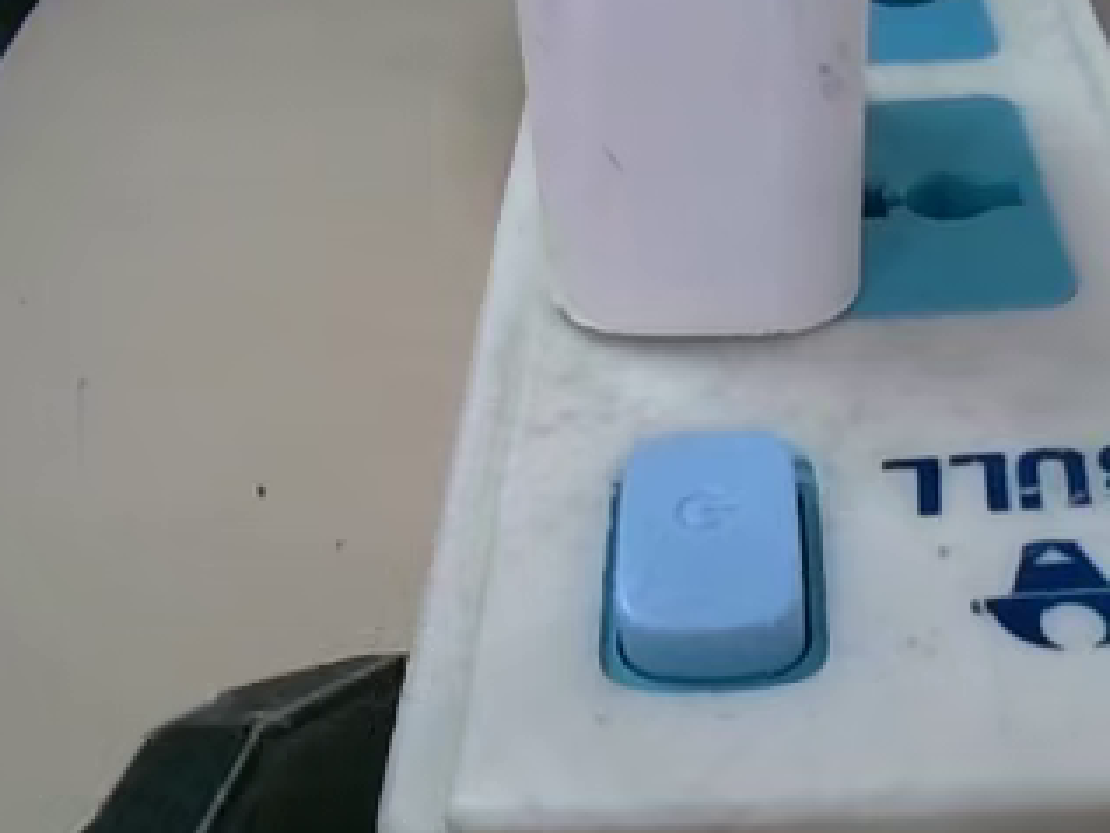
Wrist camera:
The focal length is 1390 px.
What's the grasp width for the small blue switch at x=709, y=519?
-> 0.4 in
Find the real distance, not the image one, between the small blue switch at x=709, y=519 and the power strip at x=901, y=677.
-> 0.6 in
